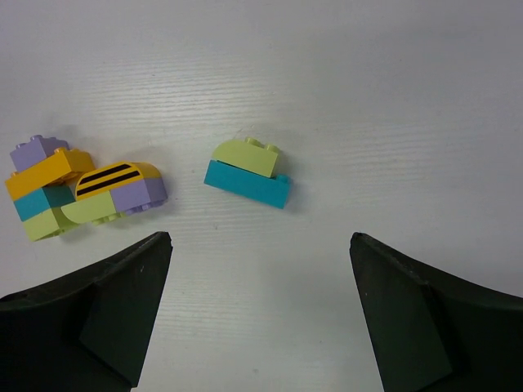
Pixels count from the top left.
How far back from the lens is the teal brick at (x=46, y=198)? Reply in plain English.
Answer:
It's about 0.265 m away.
Which side would I find the teal brick at (x=46, y=198) on relative to my fingers, left or right? Reply in plain English.
Answer:
Left, that's it.
